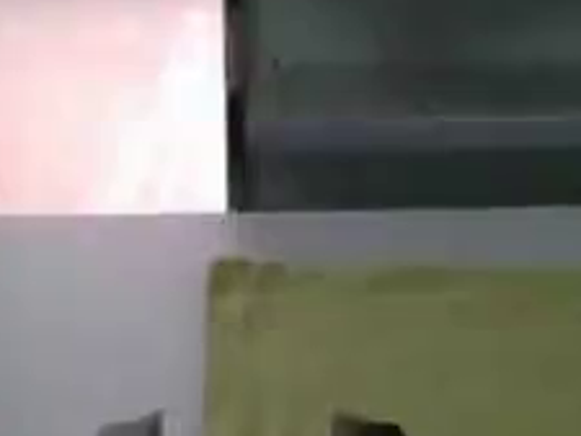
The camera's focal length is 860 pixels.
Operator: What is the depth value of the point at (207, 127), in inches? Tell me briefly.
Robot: The distance between the lens and the point at (207, 127) is 67.1 in.
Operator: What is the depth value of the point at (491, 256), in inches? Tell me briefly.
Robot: The distance between the lens and the point at (491, 256) is 20.2 in.
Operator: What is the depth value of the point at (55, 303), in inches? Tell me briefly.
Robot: The distance between the lens and the point at (55, 303) is 17.6 in.
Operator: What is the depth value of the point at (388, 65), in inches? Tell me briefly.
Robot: The distance between the lens and the point at (388, 65) is 57.2 in.
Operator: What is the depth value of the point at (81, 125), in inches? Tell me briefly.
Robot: The distance between the lens and the point at (81, 125) is 67.3 in.
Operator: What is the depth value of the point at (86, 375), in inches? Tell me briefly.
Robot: The distance between the lens and the point at (86, 375) is 14.8 in.
